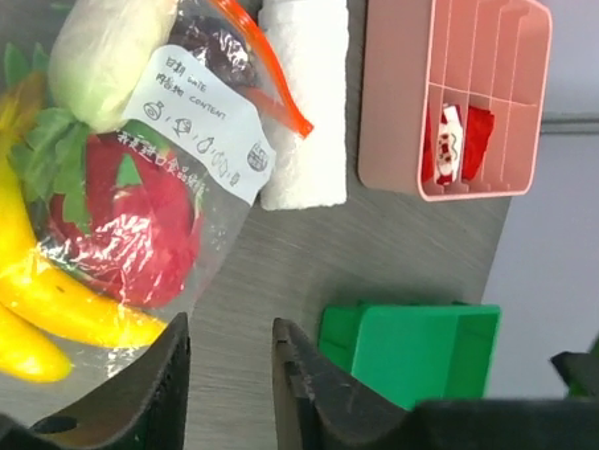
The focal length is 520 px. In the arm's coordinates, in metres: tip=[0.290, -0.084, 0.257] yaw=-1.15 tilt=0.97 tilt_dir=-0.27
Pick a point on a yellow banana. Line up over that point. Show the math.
Yellow banana: at (9, 262)
Where the gripper would land: (13, 251)
Gap right in the image ≈ -0.003 m
Gap up in the image ≈ -0.006 m
Image right, in the arm's axes = (cos(yaw), sin(yaw)) = (cos(-1.15), sin(-1.15)) = (0.408, -0.913)
Image up, in the arm's axes = (-sin(yaw), cos(yaw)) = (0.913, 0.408)
Move = gap right * image right + gap up * image up = -0.003 * (0.408, -0.913) + (-0.006) * (0.913, 0.408) = (-0.007, 0.000) m
New position = tip + move = (0.290, -0.084) + (-0.007, 0.000) = (0.283, -0.084) m
Length of the move = sqrt((-0.007)^2 + 0.000^2) = 0.007 m
Already lined up (within 0.02 m)? 0.007 < 0.02, so yes
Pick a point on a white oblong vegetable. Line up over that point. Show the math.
White oblong vegetable: at (120, 20)
Where the gripper would land: (13, 251)
Gap right in the image ≈ 0.056 m
Gap up in the image ≈ 0.120 m
Image right, in the arm's axes = (cos(yaw), sin(yaw)) = (cos(-1.15), sin(-1.15)) = (0.408, -0.913)
Image up, in the arm's axes = (-sin(yaw), cos(yaw)) = (0.913, 0.408)
Move = gap right * image right + gap up * image up = 0.056 * (0.408, -0.913) + 0.120 * (0.913, 0.408) = (0.132, -0.002) m
New position = tip + move = (0.290, -0.084) + (0.132, -0.002) = (0.422, -0.086) m
Length of the move = sqrt(0.132^2 + (-0.002)^2) = 0.132 m
Already lined up (within 0.02 m)? 0.132 >= 0.02, so no
